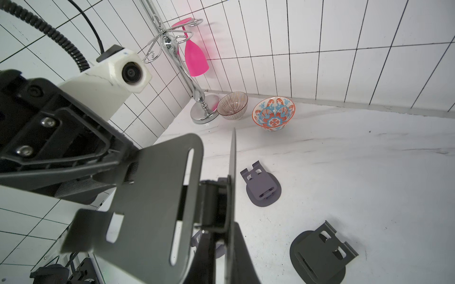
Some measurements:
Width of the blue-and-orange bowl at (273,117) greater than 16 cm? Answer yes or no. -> No.
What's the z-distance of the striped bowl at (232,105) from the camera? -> 58.5 cm.
